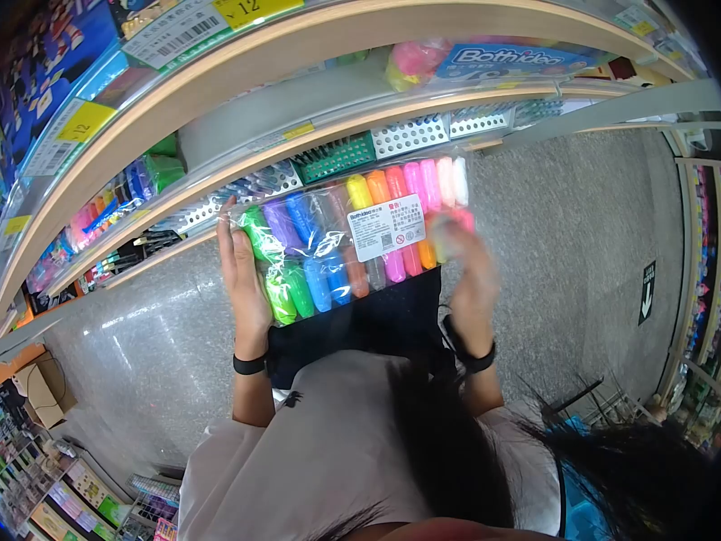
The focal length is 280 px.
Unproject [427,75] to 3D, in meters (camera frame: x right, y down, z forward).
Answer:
(0.074, -0.202, 0.230)

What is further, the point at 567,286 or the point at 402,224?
the point at 567,286

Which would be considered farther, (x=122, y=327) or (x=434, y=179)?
(x=122, y=327)

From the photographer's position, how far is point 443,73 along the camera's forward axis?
219 millimetres

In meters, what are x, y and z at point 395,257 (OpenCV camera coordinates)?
(0.040, -0.015, 0.313)

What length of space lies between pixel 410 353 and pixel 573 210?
2.352 feet

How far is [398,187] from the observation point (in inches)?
11.44

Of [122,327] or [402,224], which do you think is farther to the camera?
[122,327]

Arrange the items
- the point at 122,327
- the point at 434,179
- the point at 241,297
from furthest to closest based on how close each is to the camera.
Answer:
1. the point at 122,327
2. the point at 434,179
3. the point at 241,297

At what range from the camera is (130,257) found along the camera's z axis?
0.515m

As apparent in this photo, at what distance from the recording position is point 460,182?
31.3 centimetres

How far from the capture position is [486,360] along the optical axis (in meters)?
0.326

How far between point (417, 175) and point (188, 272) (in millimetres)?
700

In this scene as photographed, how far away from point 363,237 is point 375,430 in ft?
0.651

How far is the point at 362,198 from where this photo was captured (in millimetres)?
281

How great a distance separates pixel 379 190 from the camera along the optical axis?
0.935 feet

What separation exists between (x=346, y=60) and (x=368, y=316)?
0.356 metres

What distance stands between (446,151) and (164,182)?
1.626 feet

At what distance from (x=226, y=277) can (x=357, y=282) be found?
142 millimetres

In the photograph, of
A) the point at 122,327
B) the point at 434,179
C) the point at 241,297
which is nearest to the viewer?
the point at 241,297

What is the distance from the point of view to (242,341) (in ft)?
0.925

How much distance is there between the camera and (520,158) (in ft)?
2.072

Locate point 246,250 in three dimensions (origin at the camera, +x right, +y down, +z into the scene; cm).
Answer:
(-11.2, -2.0, 25.5)
